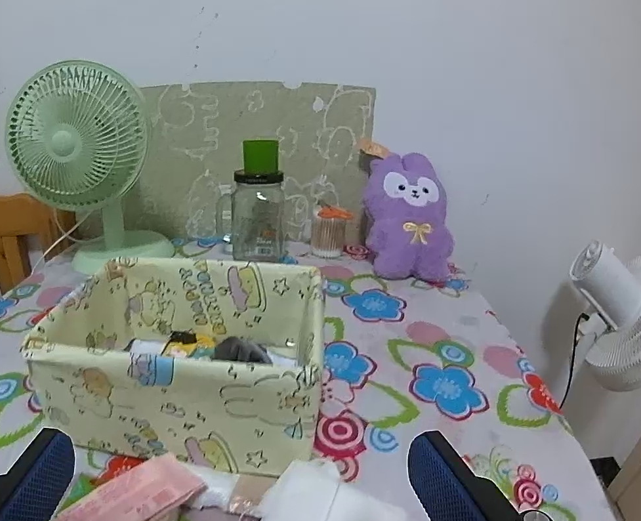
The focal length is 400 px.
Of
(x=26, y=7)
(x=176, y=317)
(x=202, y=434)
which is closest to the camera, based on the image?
(x=202, y=434)

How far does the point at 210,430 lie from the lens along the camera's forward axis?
0.227 metres

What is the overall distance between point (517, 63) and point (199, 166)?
0.624 metres

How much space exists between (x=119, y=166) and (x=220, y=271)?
0.248 metres

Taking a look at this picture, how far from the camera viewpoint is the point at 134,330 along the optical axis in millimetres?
363

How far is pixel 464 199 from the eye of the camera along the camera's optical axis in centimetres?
71.6

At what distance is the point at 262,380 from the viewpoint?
211 millimetres

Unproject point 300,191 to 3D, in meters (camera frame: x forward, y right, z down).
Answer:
(0.705, -0.033, -0.120)

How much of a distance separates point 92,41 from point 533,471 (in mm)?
869

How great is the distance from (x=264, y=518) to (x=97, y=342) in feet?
0.699

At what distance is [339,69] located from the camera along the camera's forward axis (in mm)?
633

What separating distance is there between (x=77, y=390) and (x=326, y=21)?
648mm

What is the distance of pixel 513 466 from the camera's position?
27.0cm

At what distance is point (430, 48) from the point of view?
62.2 centimetres

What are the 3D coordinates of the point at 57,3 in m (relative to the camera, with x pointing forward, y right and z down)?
(0.535, -0.454, -0.521)

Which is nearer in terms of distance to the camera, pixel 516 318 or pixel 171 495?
pixel 171 495

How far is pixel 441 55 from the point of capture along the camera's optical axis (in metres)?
0.627

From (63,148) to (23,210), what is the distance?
0.338 metres

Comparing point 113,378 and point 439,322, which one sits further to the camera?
point 439,322

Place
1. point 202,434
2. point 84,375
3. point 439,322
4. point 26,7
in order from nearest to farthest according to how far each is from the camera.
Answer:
point 84,375 → point 202,434 → point 439,322 → point 26,7

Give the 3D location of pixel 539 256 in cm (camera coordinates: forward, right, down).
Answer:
(75.8, 46.1, -2.4)

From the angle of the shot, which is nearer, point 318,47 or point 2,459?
point 2,459

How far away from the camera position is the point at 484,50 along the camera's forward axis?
62.2cm
